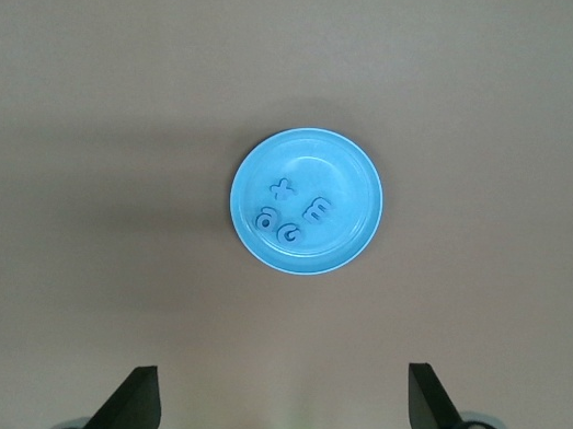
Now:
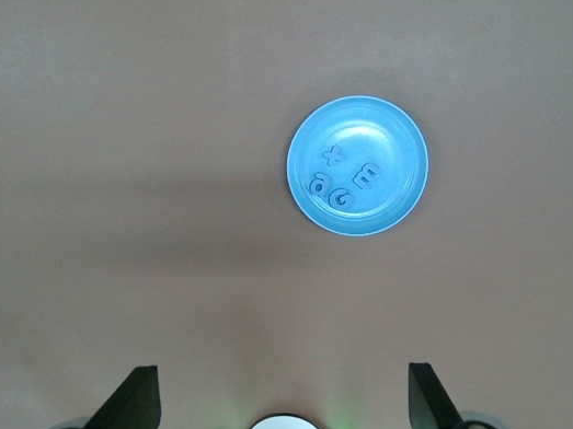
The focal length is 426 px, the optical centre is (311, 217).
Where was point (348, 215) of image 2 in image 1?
[298, 251]
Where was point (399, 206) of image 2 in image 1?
[352, 243]
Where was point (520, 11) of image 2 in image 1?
[483, 40]
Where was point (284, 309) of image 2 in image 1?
[230, 346]
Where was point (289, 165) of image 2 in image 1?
[233, 200]
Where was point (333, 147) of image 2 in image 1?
[281, 180]
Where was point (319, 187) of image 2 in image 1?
[266, 223]
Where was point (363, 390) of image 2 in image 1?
[314, 424]
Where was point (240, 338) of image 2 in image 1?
[184, 377]
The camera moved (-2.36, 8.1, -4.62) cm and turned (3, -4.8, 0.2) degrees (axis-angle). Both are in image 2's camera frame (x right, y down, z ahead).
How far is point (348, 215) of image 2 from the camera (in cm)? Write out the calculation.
Same point in image 1: (298, 251)
Lens distortion: small
Without the rotation = (298, 251) rotated by (-3, 4.8, -0.2) degrees = (334, 274)
Shift in y = 274 - 215 = 59 px
Pixels from centre = 274 - 217 = 57 px
Depth = (focal length × move down - pixels from centre × move ahead) / shift = (426 × 8.1 - 57 × (-4.62)) / 59 = (3450.6 - (-263.34)) / 59 = 3713.94 / 59 = 62.9 cm
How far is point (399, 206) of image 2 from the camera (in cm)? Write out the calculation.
Same point in image 1: (352, 243)
Lens distortion: small
Without the rotation = (352, 243) rotated by (-3, 4.8, -0.2) degrees = (389, 266)
Shift in y = 266 - 206 = 60 px
Pixels from centre = 266 - 217 = 49 px
Depth = (focal length × move down - pixels from centre × move ahead) / shift = (426 × 8.1 - 49 × (-4.62)) / 60 = (3450.6 - (-226.38)) / 60 = 3676.98 / 60 = 61.3 cm
